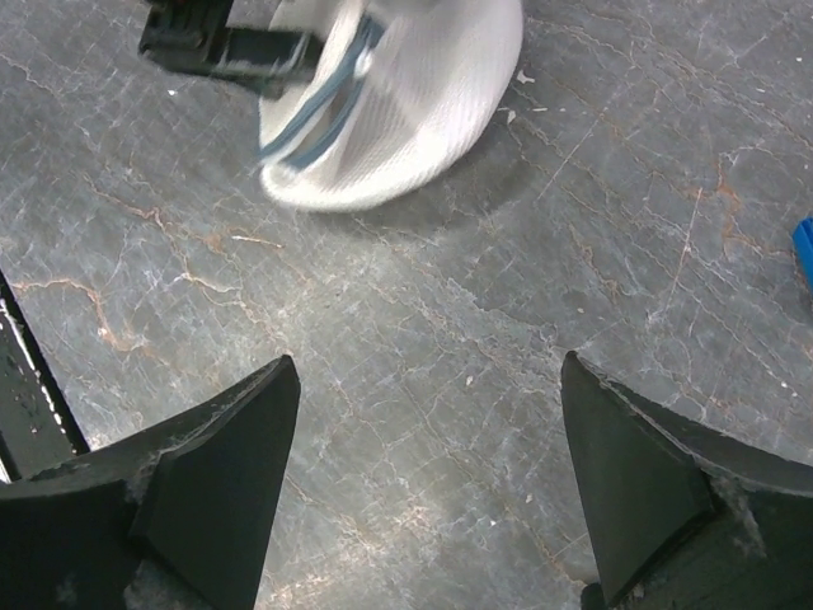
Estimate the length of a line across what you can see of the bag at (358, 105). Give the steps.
Real size ≈ 11.7 cm
Opposite edges: (261, 105), (497, 105)
Size in the image = 497 − 261 = 236 px
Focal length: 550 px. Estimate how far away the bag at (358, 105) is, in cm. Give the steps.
Depth = focal length × real size ÷ size in the image = 550 × 11.7 ÷ 236 = 27.3 cm
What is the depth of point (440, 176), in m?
0.330
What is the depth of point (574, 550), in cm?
29.9
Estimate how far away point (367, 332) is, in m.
0.326
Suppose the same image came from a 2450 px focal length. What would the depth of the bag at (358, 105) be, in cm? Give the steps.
Depth = focal length × real size ÷ size in the image = 2450 × 11.7 ÷ 236 = 121.5 cm
